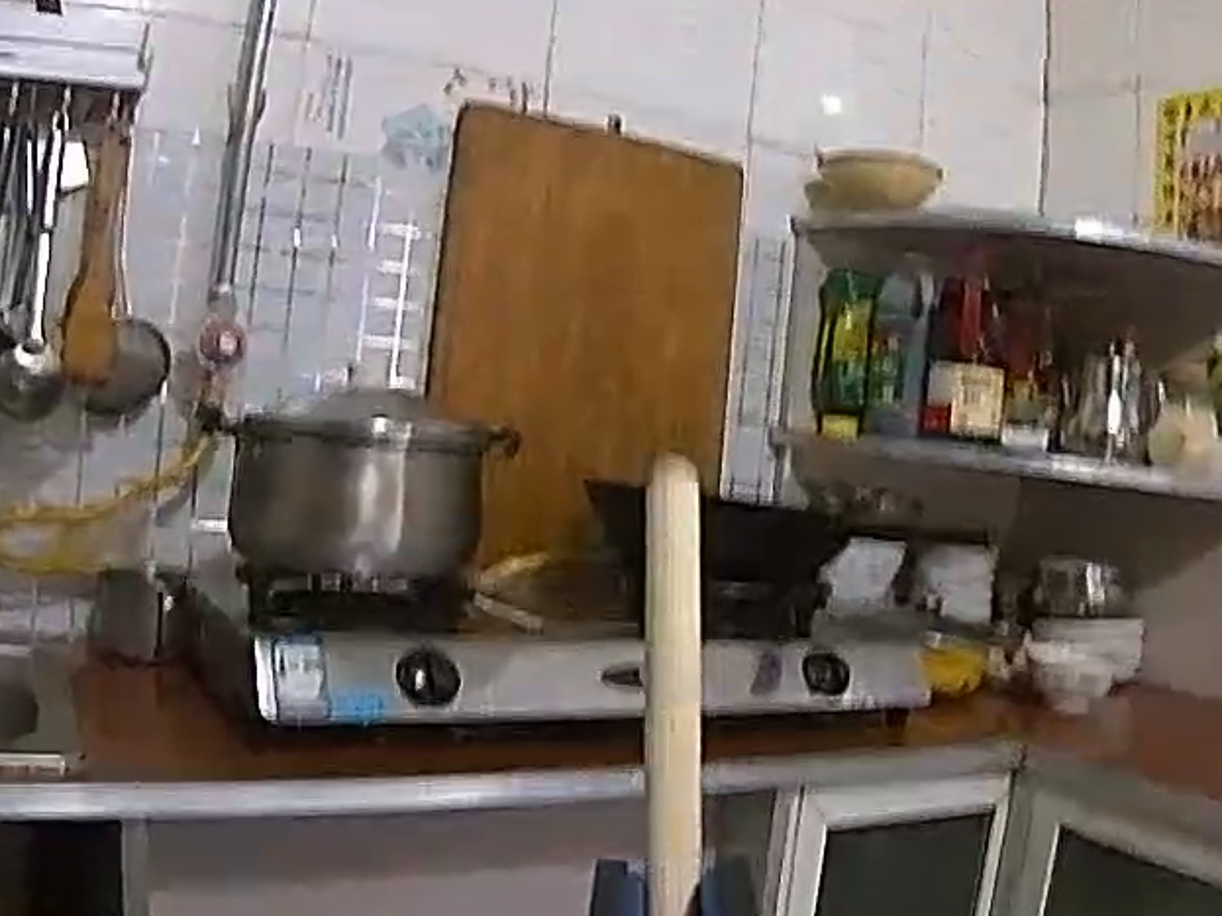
the pot seen at (348, 481) - width:
24 cm
